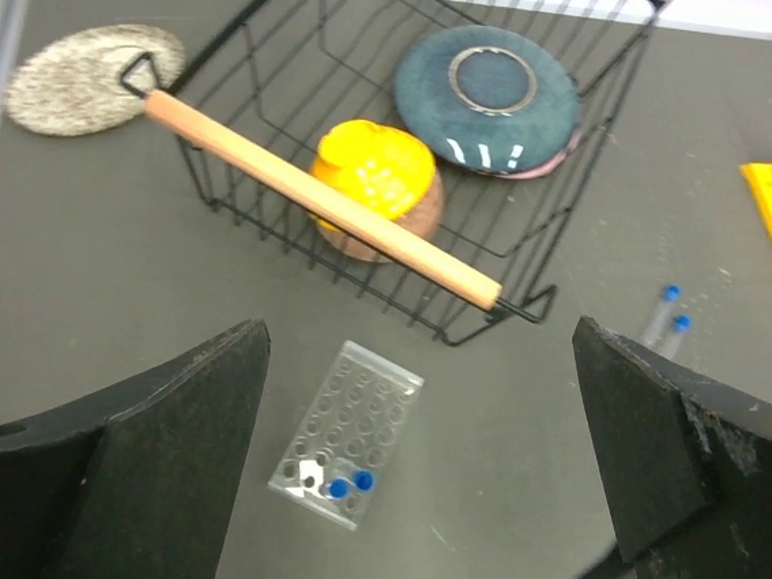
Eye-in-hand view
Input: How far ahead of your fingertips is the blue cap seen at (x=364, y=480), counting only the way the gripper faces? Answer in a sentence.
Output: Along the gripper's pointing direction, the blue cap seen at (x=364, y=480) lies ahead of the fingertips by 4.4 centimeters.
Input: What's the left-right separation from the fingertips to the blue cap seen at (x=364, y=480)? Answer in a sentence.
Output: The left/right gap between the gripper fingers and the blue cap seen at (x=364, y=480) measures 3.8 centimeters to the left.
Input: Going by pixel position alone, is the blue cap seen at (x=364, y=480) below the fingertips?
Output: Yes.
